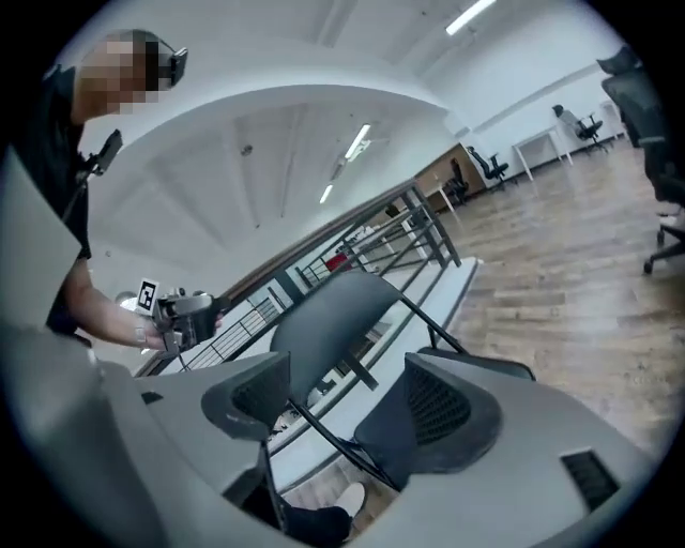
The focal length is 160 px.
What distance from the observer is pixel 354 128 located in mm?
3506

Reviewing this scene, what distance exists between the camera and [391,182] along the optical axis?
506.2 cm

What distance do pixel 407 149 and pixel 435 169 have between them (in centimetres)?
102.7

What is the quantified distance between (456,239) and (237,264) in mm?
6772

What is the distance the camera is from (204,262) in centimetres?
486.8

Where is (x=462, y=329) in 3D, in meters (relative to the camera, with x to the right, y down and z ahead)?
(0.800, 0.360, 0.933)

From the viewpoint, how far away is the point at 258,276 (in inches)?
26.76

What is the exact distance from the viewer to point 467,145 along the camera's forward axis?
272.0 centimetres

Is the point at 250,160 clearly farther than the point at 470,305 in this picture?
Yes

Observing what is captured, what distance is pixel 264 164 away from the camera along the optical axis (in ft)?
10.31

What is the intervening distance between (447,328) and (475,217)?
248.5cm

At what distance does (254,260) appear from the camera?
5.90m

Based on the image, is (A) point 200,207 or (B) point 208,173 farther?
(A) point 200,207

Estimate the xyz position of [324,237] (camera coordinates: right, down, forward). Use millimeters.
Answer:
(-106, -205, 834)

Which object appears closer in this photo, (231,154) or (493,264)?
(493,264)

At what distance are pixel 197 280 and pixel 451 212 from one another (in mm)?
8526

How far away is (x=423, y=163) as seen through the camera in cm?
389.9
